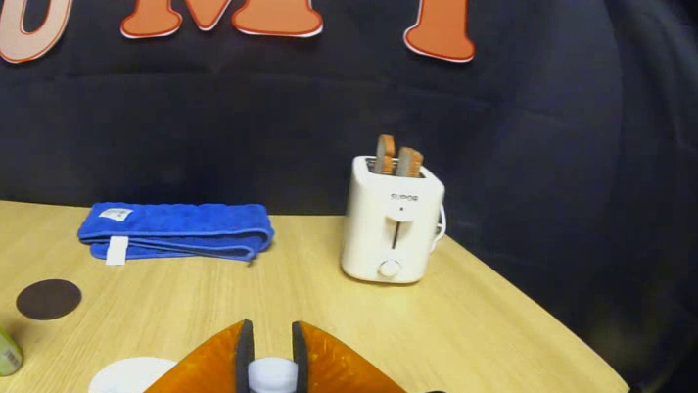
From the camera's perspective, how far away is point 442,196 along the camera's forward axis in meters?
0.43

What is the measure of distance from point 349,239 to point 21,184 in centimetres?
76.8

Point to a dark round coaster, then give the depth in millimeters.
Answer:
(48,298), 235 millimeters

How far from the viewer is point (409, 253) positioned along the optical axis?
0.43m

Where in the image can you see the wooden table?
(480, 346)

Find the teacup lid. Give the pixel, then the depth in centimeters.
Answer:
(273, 376), 9.9 centimeters

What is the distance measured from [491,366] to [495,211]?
0.57m

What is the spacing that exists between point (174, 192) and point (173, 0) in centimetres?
45.4

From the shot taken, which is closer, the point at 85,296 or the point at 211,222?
the point at 85,296

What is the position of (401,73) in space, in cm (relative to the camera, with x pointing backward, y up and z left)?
(-60.5, 28.3, -12.3)

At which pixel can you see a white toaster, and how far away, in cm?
(394, 222), 42.3 cm

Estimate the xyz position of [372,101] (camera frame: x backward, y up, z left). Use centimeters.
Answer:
(-61.7, 21.6, -5.5)

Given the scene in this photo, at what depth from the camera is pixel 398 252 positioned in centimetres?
43.3

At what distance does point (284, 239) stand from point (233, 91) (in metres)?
0.33

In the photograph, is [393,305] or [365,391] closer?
[365,391]

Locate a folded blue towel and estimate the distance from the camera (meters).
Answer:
(176, 230), 0.464 meters

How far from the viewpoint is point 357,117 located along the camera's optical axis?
24.56 inches

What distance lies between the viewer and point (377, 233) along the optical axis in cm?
42.9

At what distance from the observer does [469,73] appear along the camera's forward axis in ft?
2.10

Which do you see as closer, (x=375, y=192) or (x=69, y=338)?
(x=69, y=338)

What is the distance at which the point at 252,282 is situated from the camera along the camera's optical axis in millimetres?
412

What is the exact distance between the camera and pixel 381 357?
0.976 ft
